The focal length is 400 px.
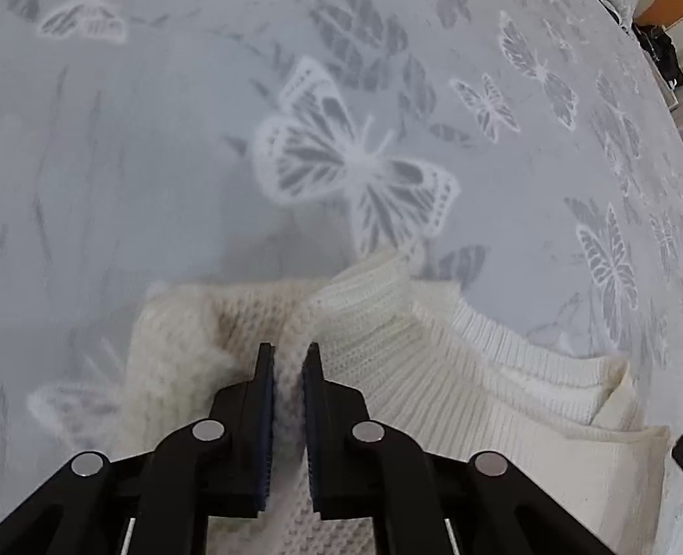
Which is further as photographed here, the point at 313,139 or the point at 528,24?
the point at 528,24

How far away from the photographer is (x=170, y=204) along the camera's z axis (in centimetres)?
13.9

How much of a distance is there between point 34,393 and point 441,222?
0.198m

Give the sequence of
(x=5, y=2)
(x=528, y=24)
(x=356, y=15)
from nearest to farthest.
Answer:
(x=5, y=2)
(x=356, y=15)
(x=528, y=24)

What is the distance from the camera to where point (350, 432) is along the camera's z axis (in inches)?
3.02

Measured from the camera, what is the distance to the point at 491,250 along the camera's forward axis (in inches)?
8.50

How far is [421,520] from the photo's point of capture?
0.178ft

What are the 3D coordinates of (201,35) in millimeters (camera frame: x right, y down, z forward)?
(-66, -120, 162)

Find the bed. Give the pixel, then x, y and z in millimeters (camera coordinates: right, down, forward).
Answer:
(97, 154), at (-94, -48, 128)

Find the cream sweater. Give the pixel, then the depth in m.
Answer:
(451,387), 0.169 m

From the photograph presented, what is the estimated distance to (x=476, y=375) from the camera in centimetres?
18.2

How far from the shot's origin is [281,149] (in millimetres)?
168

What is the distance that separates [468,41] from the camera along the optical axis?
274mm

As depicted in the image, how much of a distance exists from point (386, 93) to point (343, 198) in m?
0.080

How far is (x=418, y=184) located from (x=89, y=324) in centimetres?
16.6

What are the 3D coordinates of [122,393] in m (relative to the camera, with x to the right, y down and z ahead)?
(-0.074, 0.042, 0.117)

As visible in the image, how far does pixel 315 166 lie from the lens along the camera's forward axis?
6.86 inches

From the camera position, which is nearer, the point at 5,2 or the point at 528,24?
the point at 5,2

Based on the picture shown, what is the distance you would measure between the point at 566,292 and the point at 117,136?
0.281 meters
